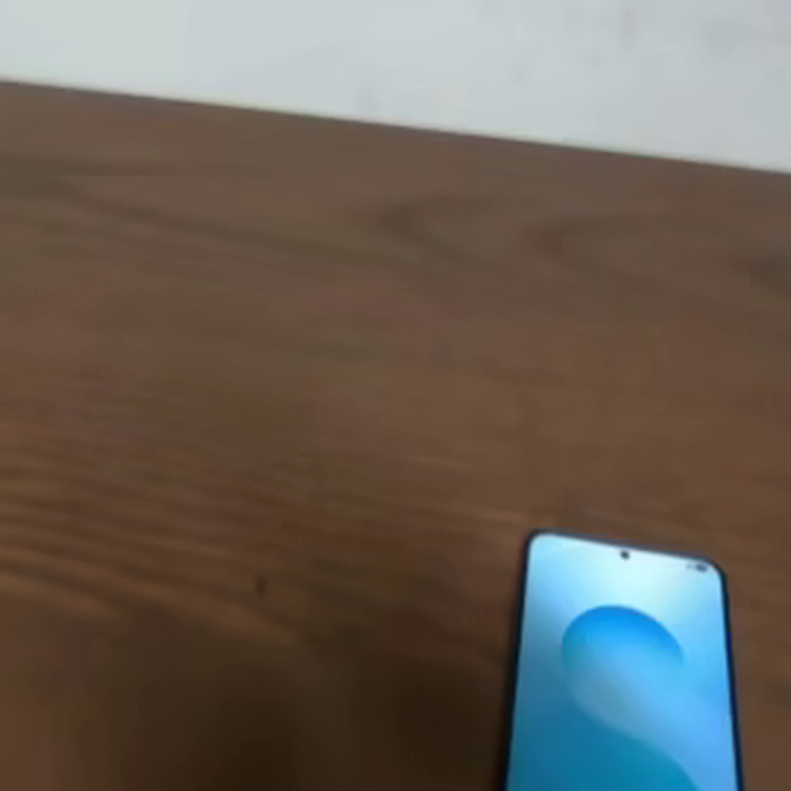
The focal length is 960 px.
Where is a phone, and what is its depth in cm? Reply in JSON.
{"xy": [625, 710], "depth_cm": 31.1}
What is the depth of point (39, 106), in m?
0.57
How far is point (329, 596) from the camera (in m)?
0.34
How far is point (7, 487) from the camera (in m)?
0.37
